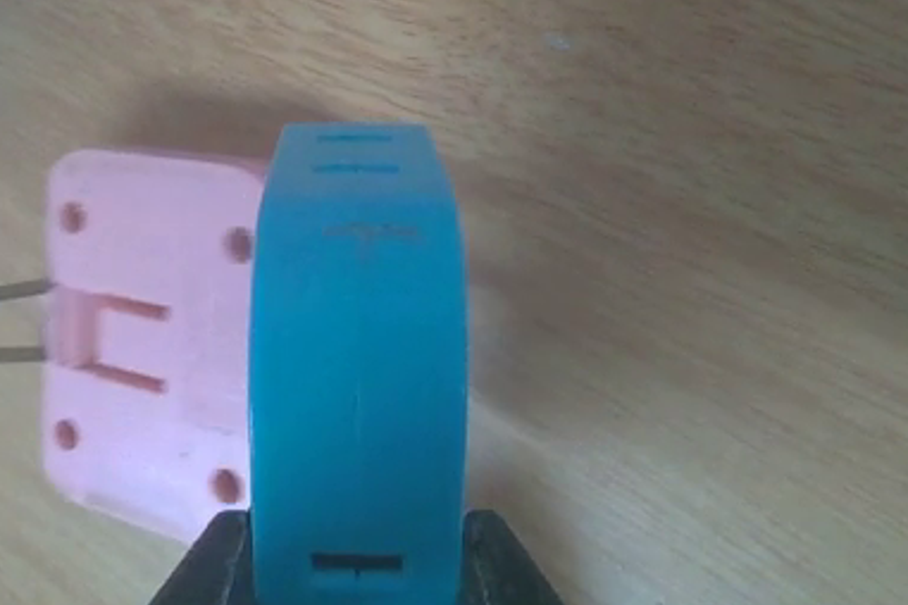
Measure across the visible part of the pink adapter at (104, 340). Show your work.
Real size ≈ 6.4 cm
Opposite edges: (97, 509), (113, 152)
Size in the image = √((113 − 97)² + (509 − 152)²) = 357 px
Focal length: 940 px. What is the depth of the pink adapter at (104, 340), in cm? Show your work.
Distance from the camera = focal length × real size ÷ size in the image = 940 × 6.4 ÷ 357 = 16.9 cm
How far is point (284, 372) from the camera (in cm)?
7.0
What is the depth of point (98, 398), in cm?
16.6
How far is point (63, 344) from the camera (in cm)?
16.9
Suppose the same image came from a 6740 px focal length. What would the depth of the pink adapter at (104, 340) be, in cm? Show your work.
Distance from the camera = focal length × real size ÷ size in the image = 6740 × 6.4 ÷ 357 = 120.8 cm
